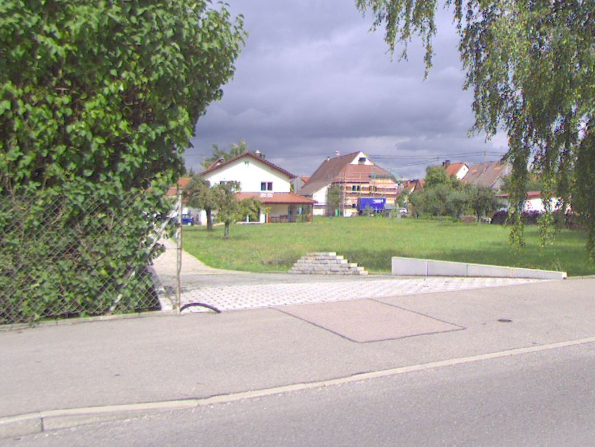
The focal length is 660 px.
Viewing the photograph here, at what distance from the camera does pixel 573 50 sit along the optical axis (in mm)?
14553

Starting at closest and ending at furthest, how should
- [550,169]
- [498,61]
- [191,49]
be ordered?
[191,49] → [498,61] → [550,169]

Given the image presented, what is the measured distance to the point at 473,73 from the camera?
14.5m

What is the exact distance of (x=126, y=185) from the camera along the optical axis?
7.13 metres

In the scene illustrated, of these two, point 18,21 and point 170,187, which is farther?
point 170,187

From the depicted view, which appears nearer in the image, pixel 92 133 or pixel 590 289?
pixel 92 133

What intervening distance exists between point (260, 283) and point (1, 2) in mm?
5550

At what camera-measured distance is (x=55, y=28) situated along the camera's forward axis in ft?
20.5

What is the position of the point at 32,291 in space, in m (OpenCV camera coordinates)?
(-2.62, 0.64, 6.82)

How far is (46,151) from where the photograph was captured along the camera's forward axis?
6.65 meters

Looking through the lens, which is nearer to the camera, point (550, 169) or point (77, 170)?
point (77, 170)

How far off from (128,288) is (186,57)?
242cm

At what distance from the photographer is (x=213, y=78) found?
7812 millimetres

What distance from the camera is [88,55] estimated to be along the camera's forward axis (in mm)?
6575

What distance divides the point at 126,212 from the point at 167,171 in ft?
2.14

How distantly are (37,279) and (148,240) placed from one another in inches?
44.9

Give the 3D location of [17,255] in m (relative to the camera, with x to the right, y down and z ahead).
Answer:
(-2.74, 0.30, 6.73)

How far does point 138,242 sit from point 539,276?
6.22 meters

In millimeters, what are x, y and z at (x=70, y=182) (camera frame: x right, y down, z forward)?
(-2255, -401, 6743)

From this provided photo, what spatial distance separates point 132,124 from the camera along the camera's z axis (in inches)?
272

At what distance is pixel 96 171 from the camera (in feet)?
24.1

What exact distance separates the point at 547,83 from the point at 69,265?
29.7 feet

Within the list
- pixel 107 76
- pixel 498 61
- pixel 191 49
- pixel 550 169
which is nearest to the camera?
pixel 107 76
